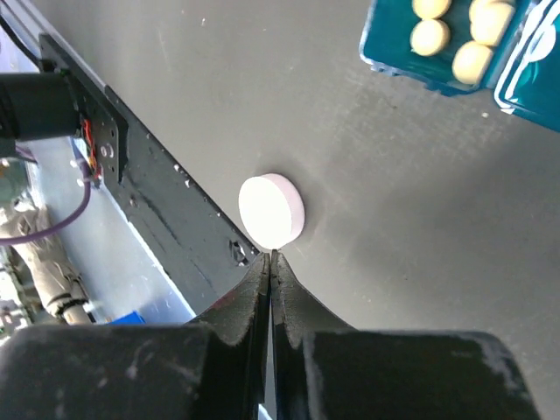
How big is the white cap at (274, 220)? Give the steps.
Actual span ≈ 3.9 cm
Edges: (263, 175), (281, 247)
Span in pixels = √((281 - 263)² + (247 - 175)²) = 74 px
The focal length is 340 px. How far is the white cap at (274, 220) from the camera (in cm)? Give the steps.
Distance = focal length × actual span / span in pixels = 340 × 3.9 / 74 = 17.9 cm
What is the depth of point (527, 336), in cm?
11.7
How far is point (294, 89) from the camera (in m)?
0.158
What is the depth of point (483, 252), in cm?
11.9
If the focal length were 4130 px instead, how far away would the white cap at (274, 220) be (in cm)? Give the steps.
Distance = focal length × actual span / span in pixels = 4130 × 3.9 / 74 = 217.7 cm
